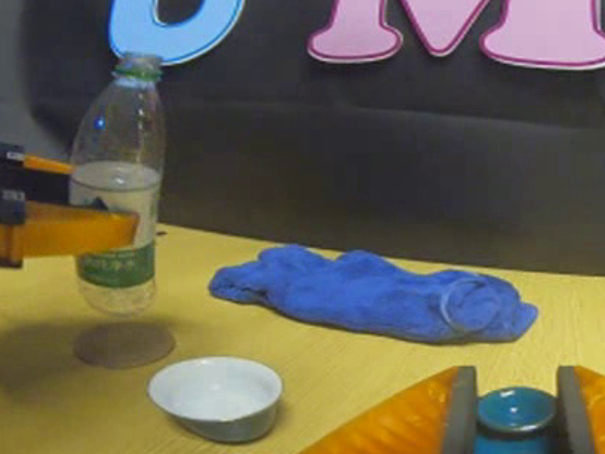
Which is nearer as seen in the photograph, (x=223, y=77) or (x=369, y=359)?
(x=369, y=359)

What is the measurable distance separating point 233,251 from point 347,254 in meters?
0.21

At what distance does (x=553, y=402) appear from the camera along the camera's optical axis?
11.4 centimetres

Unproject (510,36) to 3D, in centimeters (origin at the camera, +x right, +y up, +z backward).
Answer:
(24.8, 28.1, -51.6)

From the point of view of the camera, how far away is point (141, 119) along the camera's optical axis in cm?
30.9

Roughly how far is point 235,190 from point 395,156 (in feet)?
0.95

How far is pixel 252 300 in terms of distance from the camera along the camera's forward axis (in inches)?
22.64

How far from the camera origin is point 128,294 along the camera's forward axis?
0.32 meters

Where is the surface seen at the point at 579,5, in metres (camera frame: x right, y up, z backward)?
(0.322, 0.328, -0.461)

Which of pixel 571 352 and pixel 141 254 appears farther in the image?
pixel 571 352

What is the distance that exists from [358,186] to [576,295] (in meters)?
0.35

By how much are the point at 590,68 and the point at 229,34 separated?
1.820 ft

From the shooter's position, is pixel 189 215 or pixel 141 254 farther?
pixel 189 215

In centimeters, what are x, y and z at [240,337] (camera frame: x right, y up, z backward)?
(-7.2, -12.7, -48.7)

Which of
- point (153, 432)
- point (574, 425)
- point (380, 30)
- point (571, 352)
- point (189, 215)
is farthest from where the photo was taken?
point (189, 215)

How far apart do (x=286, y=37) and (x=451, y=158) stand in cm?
32.8

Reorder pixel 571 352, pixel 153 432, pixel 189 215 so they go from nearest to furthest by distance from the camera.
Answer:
pixel 153 432
pixel 571 352
pixel 189 215

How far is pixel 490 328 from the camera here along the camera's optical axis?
0.43 meters

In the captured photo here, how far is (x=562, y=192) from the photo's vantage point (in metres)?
0.55

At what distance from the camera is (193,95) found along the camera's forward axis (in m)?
0.76

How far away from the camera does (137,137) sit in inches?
12.15

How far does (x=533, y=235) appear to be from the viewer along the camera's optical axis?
58.9 centimetres

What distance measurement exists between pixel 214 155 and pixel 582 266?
0.61 metres
